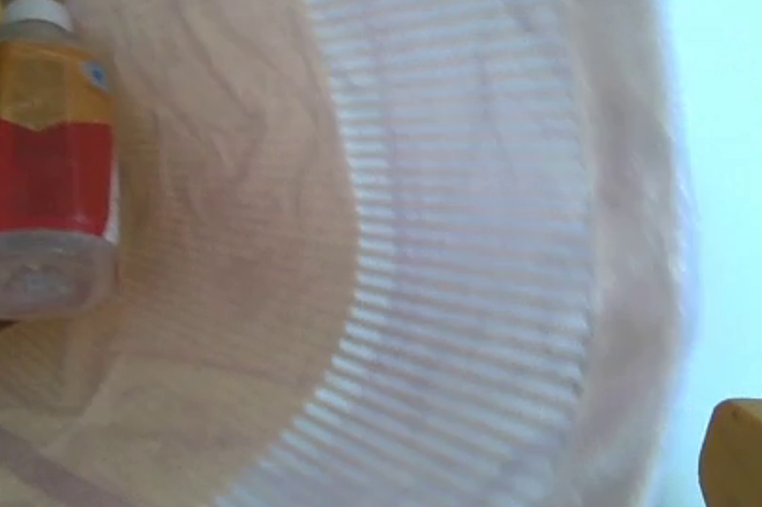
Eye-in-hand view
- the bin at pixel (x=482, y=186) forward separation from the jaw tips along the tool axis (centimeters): 11.1
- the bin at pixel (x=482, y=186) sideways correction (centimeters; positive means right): 4.0
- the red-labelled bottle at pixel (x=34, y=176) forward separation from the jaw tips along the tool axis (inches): 6.0
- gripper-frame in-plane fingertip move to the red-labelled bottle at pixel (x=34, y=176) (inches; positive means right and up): (-4.0, -1.5)
